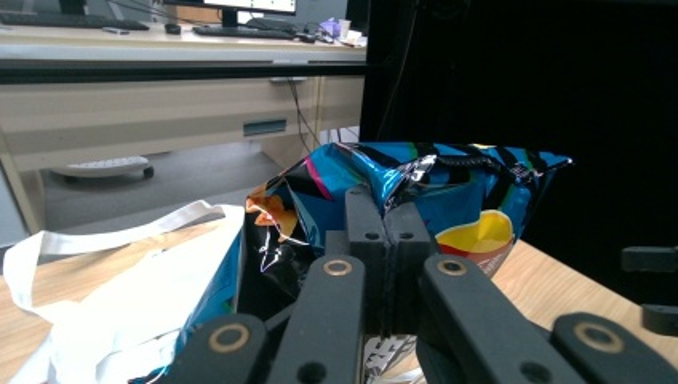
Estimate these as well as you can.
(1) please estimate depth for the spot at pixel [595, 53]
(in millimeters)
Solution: 1024 millimeters.
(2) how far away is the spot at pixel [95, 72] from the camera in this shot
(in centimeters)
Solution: 91.9 centimeters.
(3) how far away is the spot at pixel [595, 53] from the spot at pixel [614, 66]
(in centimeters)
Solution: 6.7 centimeters.
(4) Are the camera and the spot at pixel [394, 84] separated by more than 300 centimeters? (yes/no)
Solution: No.
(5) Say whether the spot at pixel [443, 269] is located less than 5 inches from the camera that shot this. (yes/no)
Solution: Yes.
